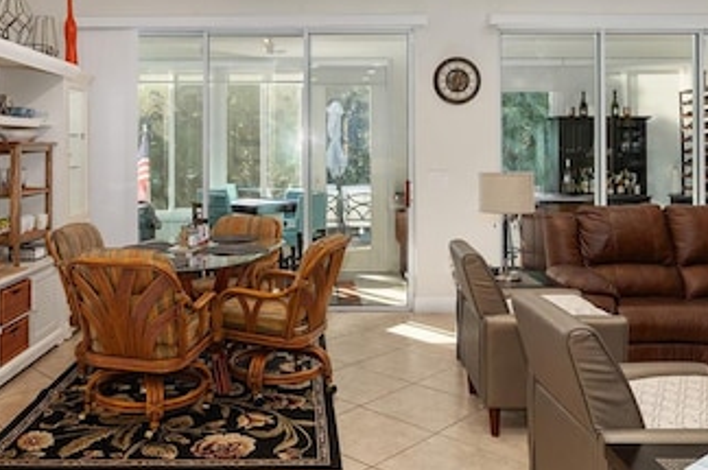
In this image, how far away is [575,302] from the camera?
11.8ft

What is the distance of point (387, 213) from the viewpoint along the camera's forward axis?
5913 mm

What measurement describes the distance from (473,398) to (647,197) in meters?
2.97

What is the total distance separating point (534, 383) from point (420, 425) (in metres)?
1.11

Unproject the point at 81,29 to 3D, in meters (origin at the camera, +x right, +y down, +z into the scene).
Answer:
(-2.25, -1.70, 5.16)

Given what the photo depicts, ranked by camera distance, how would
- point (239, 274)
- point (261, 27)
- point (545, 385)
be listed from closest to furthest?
point (545, 385) → point (239, 274) → point (261, 27)

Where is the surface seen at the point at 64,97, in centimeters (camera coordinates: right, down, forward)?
(-211, -100, 459)

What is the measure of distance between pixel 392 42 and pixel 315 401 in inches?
125

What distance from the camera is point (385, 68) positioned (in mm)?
5612

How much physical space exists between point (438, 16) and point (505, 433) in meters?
3.41

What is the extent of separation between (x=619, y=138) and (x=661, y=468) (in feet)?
14.3

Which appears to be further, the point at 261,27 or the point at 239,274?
the point at 261,27

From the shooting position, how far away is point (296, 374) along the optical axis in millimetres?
3744

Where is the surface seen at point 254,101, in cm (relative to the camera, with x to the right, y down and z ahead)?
(-87, -116, 557)

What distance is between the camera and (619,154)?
5.73 meters

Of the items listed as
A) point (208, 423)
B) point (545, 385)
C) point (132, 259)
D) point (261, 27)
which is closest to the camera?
point (545, 385)

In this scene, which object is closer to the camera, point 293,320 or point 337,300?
point 293,320

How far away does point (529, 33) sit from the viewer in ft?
18.1

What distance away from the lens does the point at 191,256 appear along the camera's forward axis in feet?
11.9

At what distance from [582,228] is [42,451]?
339cm

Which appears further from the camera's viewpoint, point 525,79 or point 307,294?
point 525,79

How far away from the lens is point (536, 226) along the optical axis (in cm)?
452

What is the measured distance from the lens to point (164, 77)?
18.0ft
